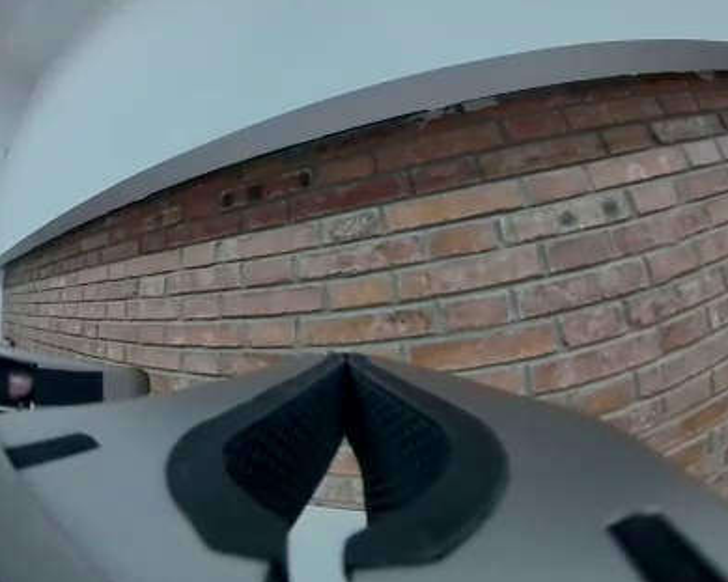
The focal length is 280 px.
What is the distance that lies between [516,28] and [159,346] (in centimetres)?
97.1

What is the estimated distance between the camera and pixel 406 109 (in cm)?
41.0

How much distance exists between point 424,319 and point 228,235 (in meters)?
0.435

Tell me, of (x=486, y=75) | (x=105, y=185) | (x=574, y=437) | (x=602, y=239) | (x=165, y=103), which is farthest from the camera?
(x=105, y=185)

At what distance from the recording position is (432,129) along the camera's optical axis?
0.457 metres

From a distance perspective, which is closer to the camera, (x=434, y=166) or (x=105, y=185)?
(x=434, y=166)

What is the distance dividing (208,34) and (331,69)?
0.425 metres

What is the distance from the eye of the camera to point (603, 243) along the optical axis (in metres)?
0.389

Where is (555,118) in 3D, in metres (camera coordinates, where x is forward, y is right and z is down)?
(0.399, 0.361, -0.293)

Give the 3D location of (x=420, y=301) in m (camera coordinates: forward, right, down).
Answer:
(0.466, 0.093, 0.018)

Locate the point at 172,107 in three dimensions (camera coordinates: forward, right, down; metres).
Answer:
(0.449, -0.424, -0.381)

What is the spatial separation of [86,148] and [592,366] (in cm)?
132.4

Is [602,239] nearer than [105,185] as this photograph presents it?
Yes

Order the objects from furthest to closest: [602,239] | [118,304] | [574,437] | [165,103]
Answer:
[118,304]
[165,103]
[602,239]
[574,437]

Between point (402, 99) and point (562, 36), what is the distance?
280 millimetres

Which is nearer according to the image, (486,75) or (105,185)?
(486,75)

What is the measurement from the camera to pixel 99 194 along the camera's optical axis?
0.519m

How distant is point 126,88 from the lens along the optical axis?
51.8 cm

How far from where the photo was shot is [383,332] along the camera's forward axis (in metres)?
0.478

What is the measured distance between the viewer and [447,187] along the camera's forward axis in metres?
0.454

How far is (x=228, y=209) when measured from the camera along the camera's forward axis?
1.865 ft

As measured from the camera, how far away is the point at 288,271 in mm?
525

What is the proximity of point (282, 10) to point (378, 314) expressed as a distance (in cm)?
65.0
